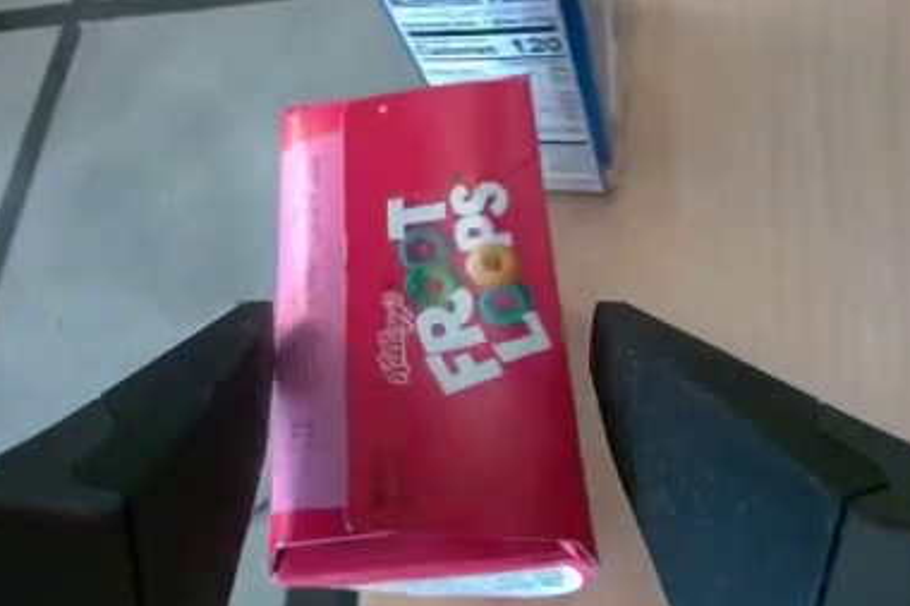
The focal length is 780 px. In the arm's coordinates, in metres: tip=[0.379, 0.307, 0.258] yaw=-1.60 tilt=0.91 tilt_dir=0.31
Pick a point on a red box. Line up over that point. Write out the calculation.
Red box: at (429, 341)
Where the gripper would land: (445, 341)
Gap right in the image ≈ 0.000 m
Gap up in the image ≈ -0.003 m
Image right, in the arm's axes = (cos(yaw), sin(yaw)) = (cos(-1.60), sin(-1.60)) = (-0.029, -1.000)
Image up, in the arm's axes = (-sin(yaw), cos(yaw)) = (1.000, -0.029)
Move = gap right × image right + gap up × image up = 0.000 × (-0.029, -1.000) + (-0.003) × (1.000, -0.029) = (-0.003, 0.000) m
New position = tip + move = (0.379, 0.307) + (-0.003, 0.000) = (0.376, 0.307) m
Distance to move = √((-0.003)² + 0.000²) = 0.003 m
Lined up to begin with (within 0.02 m)? 0.003 < 0.02, so yes
